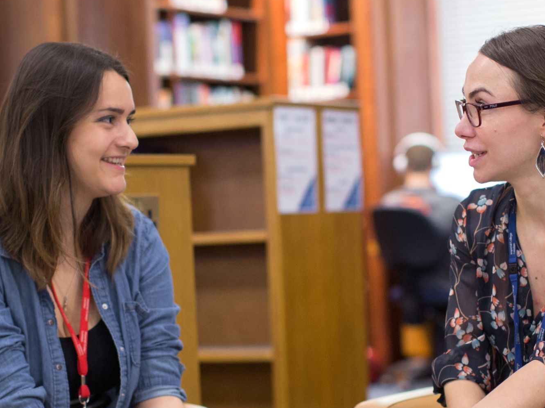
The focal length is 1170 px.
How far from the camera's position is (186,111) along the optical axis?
4.02 metres

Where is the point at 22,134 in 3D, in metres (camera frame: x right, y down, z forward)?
(-0.44, -0.12, 2.07)

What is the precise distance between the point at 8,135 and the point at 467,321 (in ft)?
2.87

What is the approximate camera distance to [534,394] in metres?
1.77

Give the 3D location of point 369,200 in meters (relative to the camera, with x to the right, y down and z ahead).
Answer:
(0.66, -0.03, 7.95)

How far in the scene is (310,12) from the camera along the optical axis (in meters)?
8.21

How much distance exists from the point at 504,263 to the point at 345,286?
6.88ft

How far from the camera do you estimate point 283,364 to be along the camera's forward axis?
3.79 metres

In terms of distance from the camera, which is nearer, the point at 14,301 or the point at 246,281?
the point at 14,301

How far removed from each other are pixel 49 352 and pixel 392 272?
578 cm

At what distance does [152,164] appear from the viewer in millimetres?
3236

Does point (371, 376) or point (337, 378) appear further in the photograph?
point (371, 376)

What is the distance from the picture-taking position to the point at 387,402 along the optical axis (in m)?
2.18

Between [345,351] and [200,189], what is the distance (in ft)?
2.57

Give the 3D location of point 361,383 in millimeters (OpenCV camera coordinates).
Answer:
(314, 630, 4071)

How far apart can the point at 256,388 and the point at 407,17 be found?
15.4 feet

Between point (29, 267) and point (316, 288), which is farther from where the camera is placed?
point (316, 288)

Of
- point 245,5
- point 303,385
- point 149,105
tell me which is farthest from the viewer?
point 245,5

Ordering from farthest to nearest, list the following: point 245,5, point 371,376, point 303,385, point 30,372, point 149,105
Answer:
point 245,5
point 371,376
point 149,105
point 303,385
point 30,372

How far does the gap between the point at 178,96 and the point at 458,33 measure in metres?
2.21

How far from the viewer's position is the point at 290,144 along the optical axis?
3898 mm

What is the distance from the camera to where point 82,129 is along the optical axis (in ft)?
6.84

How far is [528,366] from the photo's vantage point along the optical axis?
180cm
